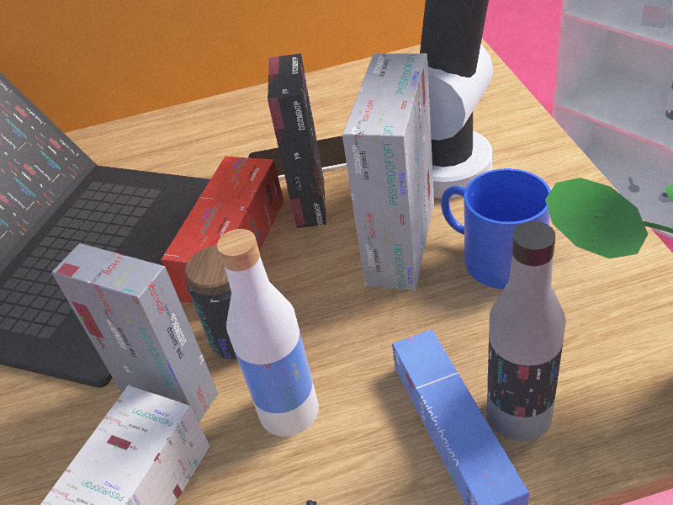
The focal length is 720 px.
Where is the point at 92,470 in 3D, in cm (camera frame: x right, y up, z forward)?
(-20.7, -18.6, 61.2)

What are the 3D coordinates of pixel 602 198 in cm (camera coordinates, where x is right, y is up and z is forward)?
(21.7, 4.4, 58.6)

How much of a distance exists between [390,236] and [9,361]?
0.44 m

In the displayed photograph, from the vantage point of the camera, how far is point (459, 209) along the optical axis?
2.930ft

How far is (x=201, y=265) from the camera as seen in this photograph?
71.0 cm

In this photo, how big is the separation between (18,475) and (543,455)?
499 millimetres

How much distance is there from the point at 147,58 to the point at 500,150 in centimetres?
54.7

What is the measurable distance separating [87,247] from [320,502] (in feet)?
1.01

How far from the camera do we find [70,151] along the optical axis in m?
1.02

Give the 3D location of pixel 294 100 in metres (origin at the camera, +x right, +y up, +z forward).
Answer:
(-0.046, 0.164, 0.777)

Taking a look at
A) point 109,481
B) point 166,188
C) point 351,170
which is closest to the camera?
point 109,481

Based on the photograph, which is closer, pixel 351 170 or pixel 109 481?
pixel 109 481

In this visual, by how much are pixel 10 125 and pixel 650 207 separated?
1.49 m

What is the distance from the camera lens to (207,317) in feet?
2.36

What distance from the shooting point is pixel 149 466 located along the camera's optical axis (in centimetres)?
60.8

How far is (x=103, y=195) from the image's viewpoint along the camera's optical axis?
3.238 ft

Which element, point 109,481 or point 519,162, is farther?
point 519,162

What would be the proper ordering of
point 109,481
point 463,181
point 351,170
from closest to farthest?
1. point 109,481
2. point 351,170
3. point 463,181

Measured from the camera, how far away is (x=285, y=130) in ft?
2.63

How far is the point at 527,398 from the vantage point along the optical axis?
2.001 feet

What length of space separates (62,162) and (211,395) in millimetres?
464

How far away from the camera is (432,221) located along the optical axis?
883mm

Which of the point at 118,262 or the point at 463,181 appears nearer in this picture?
the point at 118,262
